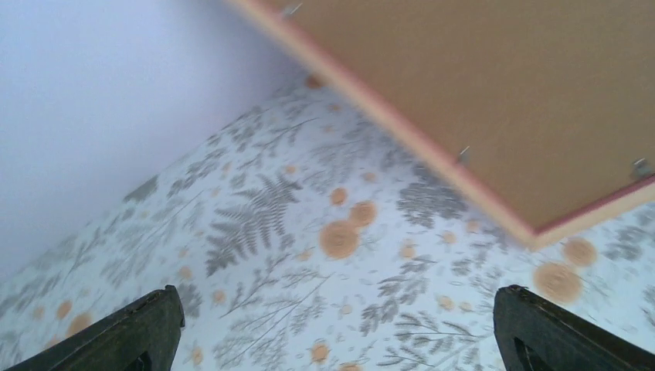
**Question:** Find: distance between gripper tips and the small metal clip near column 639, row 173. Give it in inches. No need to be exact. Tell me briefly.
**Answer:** Close to 12 inches.

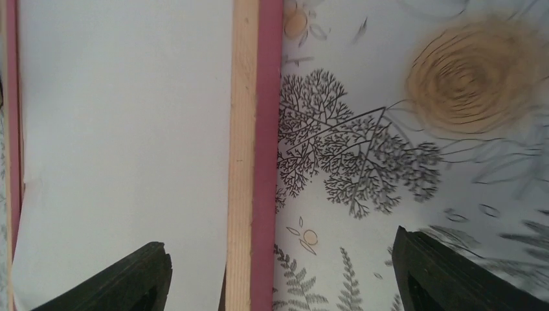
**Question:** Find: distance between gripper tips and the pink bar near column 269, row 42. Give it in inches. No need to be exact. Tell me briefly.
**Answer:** Close to 4 inches.

